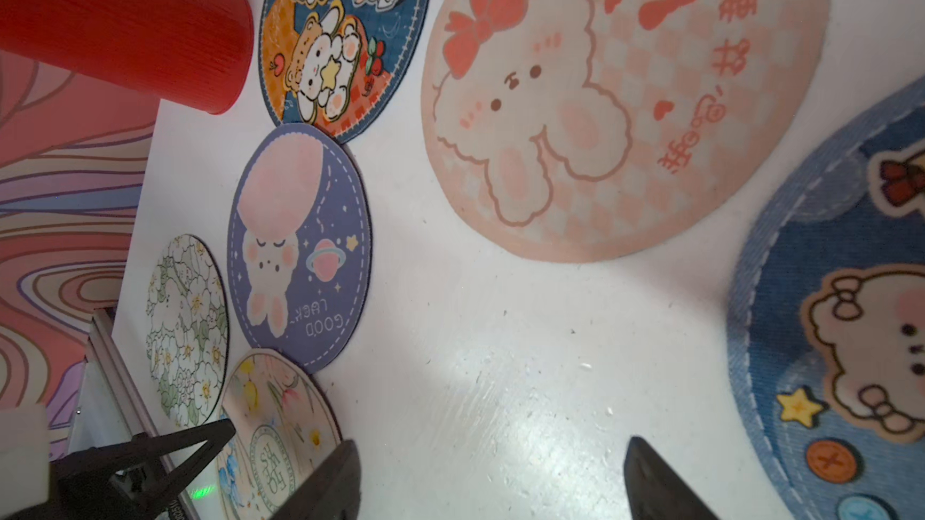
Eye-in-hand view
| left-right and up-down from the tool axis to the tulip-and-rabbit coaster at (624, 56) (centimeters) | 6 to the right / 9 up |
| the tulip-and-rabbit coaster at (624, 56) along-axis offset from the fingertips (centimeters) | 12 |
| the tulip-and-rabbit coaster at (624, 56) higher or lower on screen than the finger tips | higher |
